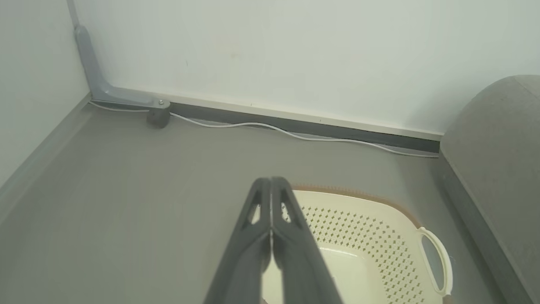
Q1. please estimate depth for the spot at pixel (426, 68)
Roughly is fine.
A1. 76 cm

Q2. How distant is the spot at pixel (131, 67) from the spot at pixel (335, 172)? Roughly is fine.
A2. 65 cm

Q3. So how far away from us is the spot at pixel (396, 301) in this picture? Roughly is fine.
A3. 49 cm

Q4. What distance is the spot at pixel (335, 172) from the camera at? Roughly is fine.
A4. 80 cm

